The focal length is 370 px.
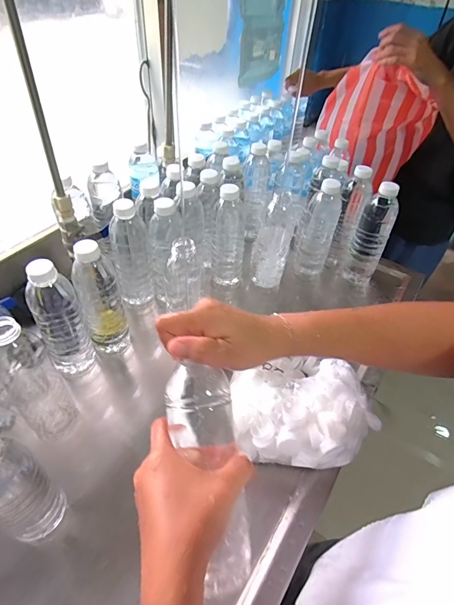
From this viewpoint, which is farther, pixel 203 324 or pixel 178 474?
pixel 203 324

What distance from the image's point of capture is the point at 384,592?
26.7 cm

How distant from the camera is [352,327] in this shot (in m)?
0.365

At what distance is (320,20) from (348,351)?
1.281 metres

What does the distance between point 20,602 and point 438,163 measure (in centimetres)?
114.3

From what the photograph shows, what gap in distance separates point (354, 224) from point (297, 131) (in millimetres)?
673

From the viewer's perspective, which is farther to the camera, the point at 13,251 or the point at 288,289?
the point at 288,289

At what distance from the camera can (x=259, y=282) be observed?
0.717m

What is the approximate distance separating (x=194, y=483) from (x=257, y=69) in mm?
1132

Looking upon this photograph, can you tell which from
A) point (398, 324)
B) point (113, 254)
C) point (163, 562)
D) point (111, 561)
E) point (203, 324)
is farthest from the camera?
point (113, 254)

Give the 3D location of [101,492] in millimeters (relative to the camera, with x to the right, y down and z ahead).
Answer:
(-162, 246, 480)

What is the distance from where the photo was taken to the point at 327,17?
1.192 meters

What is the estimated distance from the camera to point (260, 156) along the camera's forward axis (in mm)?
731

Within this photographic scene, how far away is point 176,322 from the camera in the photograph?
1.064 feet

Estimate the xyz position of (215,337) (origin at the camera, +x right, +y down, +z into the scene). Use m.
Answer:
(-0.010, 0.030, 0.323)

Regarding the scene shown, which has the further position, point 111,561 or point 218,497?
point 111,561

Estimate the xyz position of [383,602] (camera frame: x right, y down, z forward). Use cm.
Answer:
(11.0, 21.0, 26.0)

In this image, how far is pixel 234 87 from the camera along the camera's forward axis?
1011 mm

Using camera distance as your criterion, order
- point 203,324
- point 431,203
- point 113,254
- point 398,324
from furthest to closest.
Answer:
point 431,203, point 113,254, point 398,324, point 203,324

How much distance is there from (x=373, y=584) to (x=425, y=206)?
1.012 meters

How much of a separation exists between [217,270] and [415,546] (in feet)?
1.719

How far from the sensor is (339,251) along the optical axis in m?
0.803

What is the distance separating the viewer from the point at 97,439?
1.862ft
